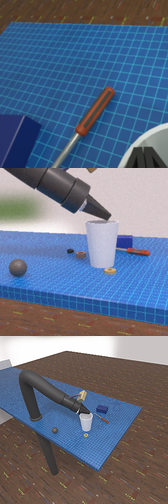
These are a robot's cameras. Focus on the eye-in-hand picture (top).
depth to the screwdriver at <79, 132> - 26.3 cm.
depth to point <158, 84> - 25.9 cm.
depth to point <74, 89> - 32.1 cm.
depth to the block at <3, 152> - 27.2 cm.
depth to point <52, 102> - 32.8 cm.
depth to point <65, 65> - 35.8 cm.
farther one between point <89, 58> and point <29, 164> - Point <89, 58>.
